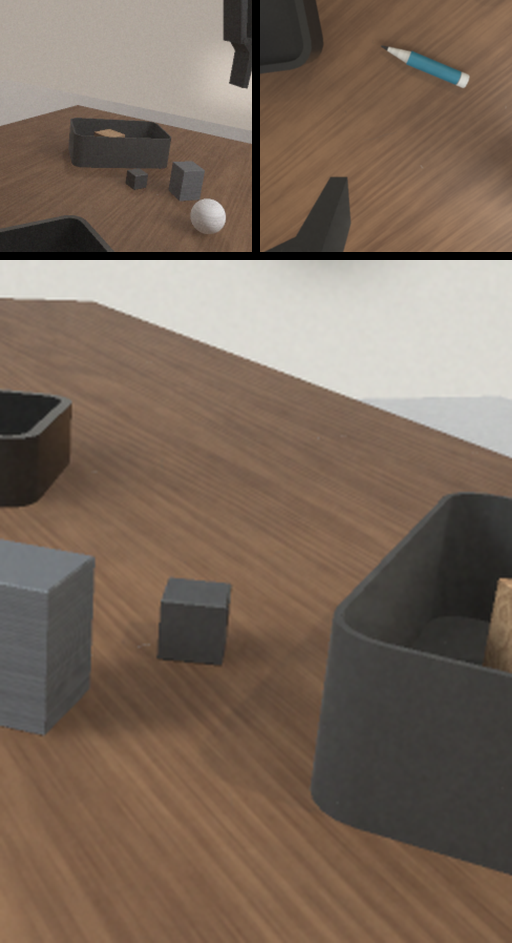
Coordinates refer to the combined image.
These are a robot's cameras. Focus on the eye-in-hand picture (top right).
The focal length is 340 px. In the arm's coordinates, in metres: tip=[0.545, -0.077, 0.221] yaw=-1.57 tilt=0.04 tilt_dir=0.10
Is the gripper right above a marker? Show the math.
Marker: at (430, 66)
Spot straight below the gripper: (419, 78)
Gap right in the picture ≈ 0.011 m
Gap up in the picture ≈ 0.015 m
Picture right, in the arm's axes = (cos(yaw), sin(yaw)) = (cos(-1.57), sin(-1.57)) = (0.001, -1.000)
Picture up, in the arm's axes = (-sin(yaw), cos(yaw)) = (1.000, 0.001)
Move = gap right × picture right + gap up × picture up = 0.011 × (0.001, -1.000) + 0.015 × (1.000, 0.001) = (0.015, -0.011) m
Goal = tip + move = (0.545, -0.077) + (0.015, -0.011) = (0.560, -0.088) m
Distance to move = √(0.015² + (-0.011)²) = 0.019 m
Lined up (within 0.02 m)? 0.019 < 0.02, so yes
